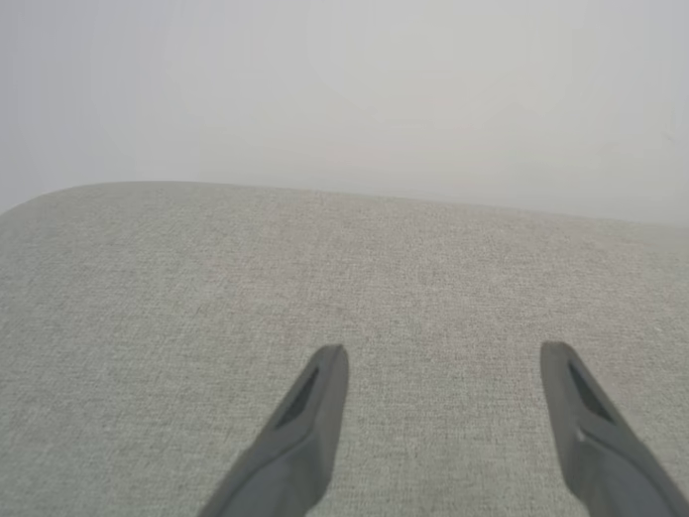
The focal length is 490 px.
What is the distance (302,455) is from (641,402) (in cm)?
19.6

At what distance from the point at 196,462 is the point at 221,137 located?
533mm

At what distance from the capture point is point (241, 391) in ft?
0.779

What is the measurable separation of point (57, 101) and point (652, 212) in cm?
79.1

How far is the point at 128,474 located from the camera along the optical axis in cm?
20.8

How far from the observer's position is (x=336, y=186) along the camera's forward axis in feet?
2.240

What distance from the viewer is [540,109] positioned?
22.59 inches

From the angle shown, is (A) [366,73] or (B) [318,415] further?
(A) [366,73]

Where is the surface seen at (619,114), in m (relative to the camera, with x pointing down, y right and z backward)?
(-0.182, 0.337, -0.557)

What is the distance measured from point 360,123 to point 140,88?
0.270 meters

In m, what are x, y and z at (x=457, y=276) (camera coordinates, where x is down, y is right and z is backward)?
(0.011, 0.070, -0.299)

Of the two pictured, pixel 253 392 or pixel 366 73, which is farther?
pixel 366 73

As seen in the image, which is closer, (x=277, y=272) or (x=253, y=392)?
(x=253, y=392)

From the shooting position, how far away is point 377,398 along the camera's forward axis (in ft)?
0.734

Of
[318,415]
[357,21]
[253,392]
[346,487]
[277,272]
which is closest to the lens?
[318,415]

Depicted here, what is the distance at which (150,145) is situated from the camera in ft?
2.303

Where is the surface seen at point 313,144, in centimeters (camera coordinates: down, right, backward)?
(-14.7, -3.7, -65.6)

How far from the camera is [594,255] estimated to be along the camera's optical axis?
0.320 metres

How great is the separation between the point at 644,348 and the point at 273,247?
23.9cm

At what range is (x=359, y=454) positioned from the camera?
0.202 metres

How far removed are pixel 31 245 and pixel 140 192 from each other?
9.9cm

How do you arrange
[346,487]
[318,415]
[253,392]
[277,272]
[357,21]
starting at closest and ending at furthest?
[318,415], [346,487], [253,392], [277,272], [357,21]

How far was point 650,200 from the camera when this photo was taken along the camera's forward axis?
607mm
